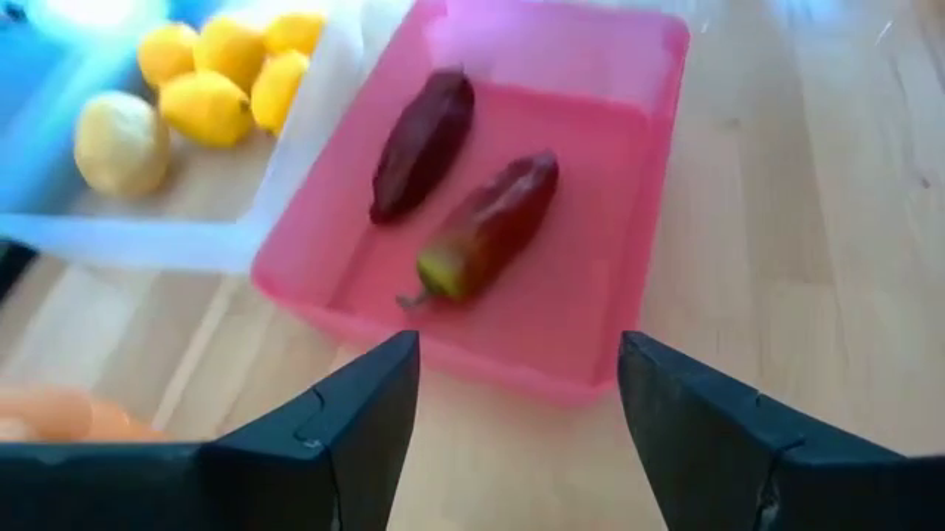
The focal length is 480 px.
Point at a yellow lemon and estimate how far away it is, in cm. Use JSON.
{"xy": [287, 67], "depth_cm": 34.2}
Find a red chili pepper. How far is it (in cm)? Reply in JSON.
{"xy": [490, 227], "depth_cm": 27.6}
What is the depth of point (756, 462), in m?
0.061
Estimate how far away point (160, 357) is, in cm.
28.9
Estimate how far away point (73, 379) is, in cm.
28.6
